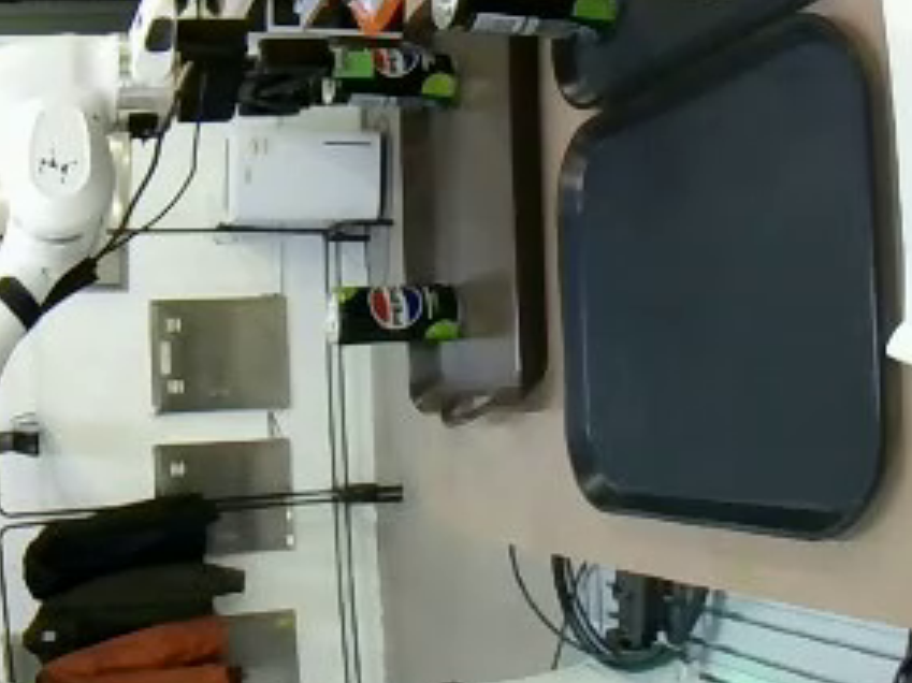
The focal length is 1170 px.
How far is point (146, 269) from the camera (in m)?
4.354
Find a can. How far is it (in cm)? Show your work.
Position in the image: (365, 317)
Edges: (329, 316), (458, 311)
Apparent size = √((458 - 329)² + (316 - 311)²) = 129 px
Actual size ≈ 11.7 cm
Distance = focal length × actual size / apparent size = 1170 × 11.7 / 129 = 106.1 cm
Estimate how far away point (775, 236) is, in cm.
61.1
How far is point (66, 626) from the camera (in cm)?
435.9
